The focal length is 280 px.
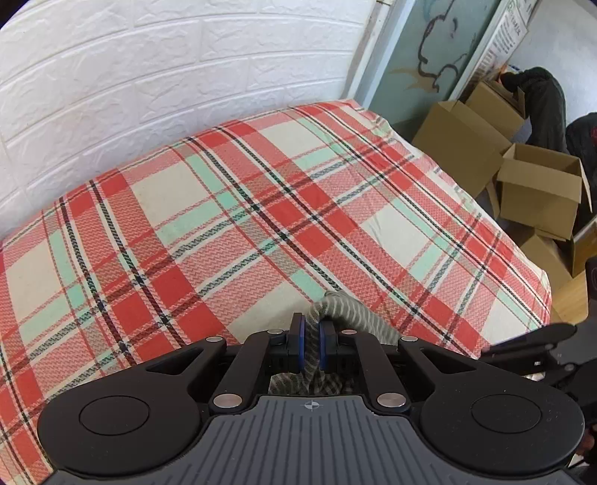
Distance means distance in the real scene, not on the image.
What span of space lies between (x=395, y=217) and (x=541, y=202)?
864mm

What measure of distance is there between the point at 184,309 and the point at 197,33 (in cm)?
35.3

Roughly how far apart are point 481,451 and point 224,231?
28.5cm

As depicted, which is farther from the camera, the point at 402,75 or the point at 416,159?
the point at 402,75

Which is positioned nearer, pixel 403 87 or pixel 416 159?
pixel 416 159

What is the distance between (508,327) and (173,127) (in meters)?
0.575

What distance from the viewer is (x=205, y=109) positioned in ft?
1.269

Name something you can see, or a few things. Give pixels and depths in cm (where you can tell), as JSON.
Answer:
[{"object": "bed sheet", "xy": [261, 186], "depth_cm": 33.1}, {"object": "white brick-pattern wall", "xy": [149, 74], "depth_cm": 26.8}, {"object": "garment", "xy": [347, 309]}]

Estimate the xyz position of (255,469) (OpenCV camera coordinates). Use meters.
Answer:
(-0.010, 0.039, 0.039)

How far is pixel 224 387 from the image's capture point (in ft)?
0.212

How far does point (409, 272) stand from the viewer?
0.328 metres

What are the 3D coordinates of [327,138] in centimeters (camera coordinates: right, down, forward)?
(2.9, -18.1, 42.1)

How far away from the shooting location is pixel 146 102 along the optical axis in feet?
0.975

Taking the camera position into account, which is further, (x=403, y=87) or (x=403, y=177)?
(x=403, y=87)

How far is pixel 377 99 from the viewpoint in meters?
0.709

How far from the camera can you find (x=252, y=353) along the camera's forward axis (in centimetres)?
8.5

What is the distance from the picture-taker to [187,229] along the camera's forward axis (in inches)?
10.86

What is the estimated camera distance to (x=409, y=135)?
107.2cm
